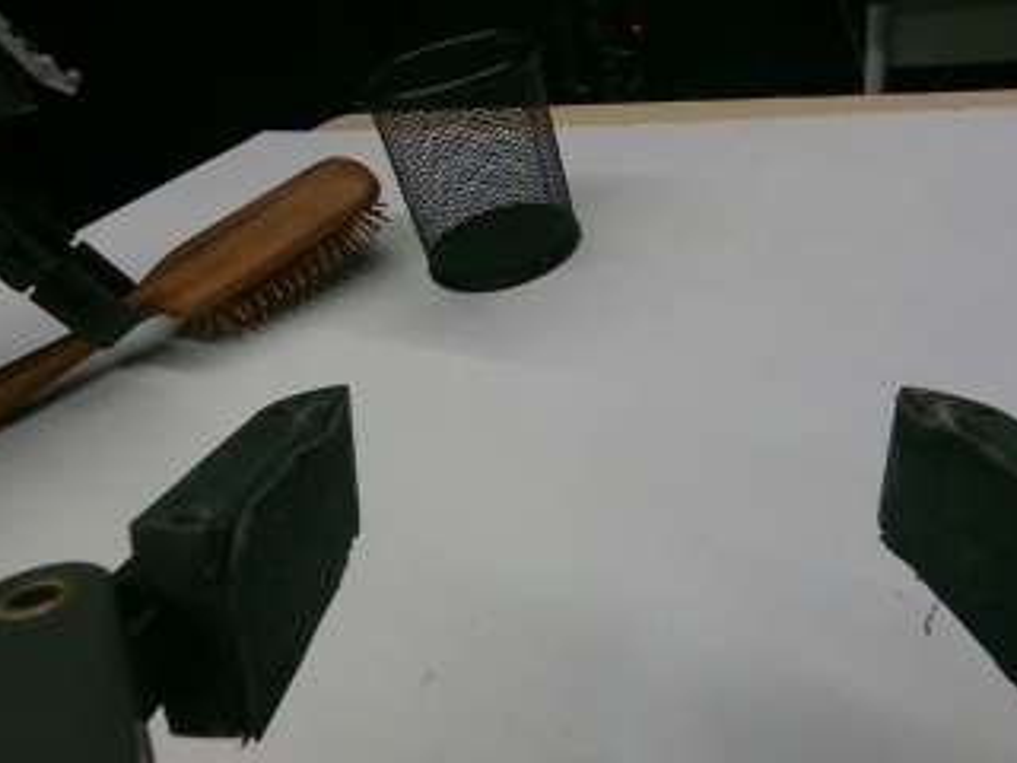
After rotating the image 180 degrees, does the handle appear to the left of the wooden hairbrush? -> No
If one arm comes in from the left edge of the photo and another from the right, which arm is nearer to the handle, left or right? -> Left
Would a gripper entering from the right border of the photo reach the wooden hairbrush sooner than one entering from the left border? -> No
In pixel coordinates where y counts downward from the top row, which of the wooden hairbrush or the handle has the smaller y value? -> The wooden hairbrush
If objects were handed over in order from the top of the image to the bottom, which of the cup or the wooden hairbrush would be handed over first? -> The cup
